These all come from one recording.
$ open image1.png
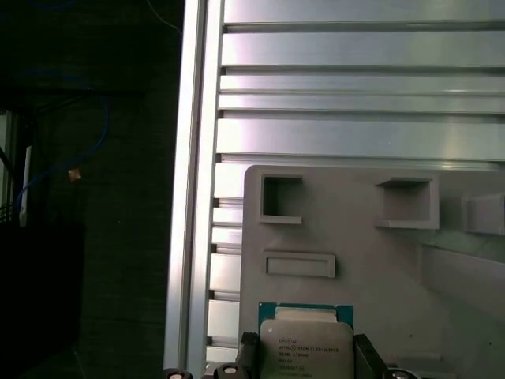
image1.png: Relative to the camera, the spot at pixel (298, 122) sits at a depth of 27.0 cm.
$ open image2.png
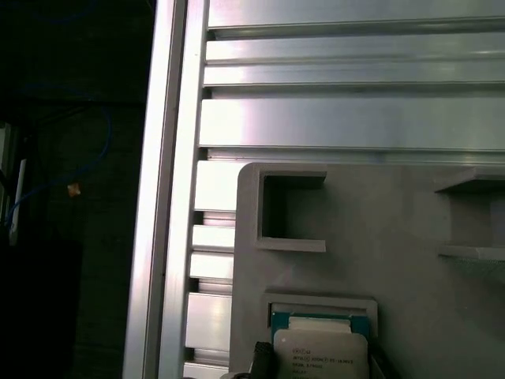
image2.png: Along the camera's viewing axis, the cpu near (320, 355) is 11.4 cm out.
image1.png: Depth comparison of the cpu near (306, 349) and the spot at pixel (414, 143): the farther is the spot at pixel (414, 143).
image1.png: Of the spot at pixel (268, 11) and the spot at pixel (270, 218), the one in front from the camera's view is the spot at pixel (270, 218).
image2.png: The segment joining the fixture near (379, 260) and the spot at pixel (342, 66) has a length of 11.6 cm.
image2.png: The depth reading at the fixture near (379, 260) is 16.6 cm.
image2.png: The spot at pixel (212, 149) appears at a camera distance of 19.5 cm.
